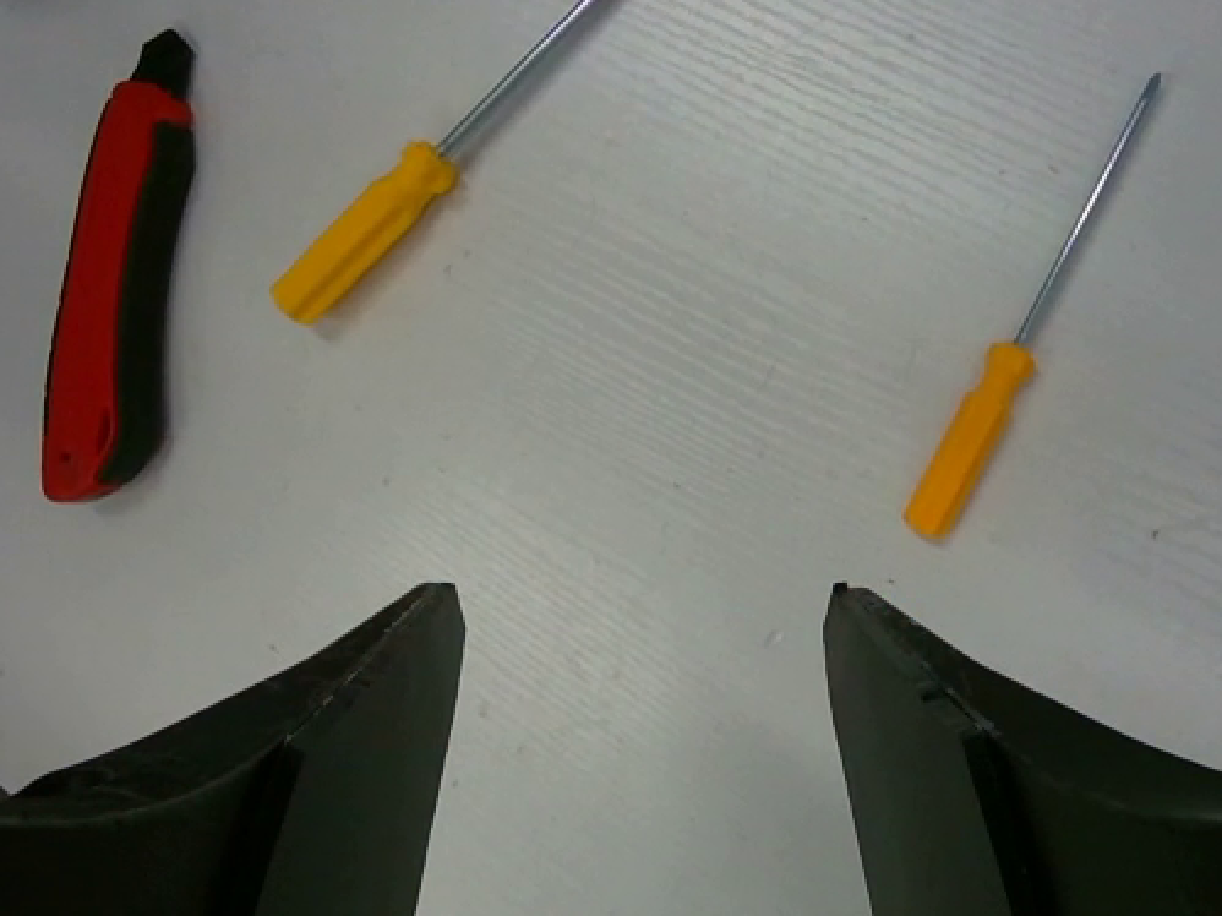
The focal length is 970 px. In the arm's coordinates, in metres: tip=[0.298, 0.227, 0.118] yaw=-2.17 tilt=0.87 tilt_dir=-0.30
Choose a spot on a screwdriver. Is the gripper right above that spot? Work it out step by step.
Screwdriver: pixel (980, 420)
Where the gripper would land: (789, 534)
Offset right in the image ~ 0.048 m
Offset up in the image ~ 0.029 m
Image right, in the arm's axes = (cos(yaw), sin(yaw)) = (cos(-2.17), sin(-2.17)) = (-0.564, -0.826)
Image up, in the arm's axes = (-sin(yaw), cos(yaw)) = (0.826, -0.564)
Move = offset right * image right + offset up * image up = 0.048 * (-0.564, -0.826) + 0.029 * (0.826, -0.564) = (-0.003, -0.056) m
Goal = tip + move = (0.298, 0.227) + (-0.003, -0.056) = (0.295, 0.171) m
Length of the move = sqrt((-0.003)**2 + (-0.056)**2) = 0.056 m
Lined up (within 0.02 m)? 0.056 >= 0.02, so no
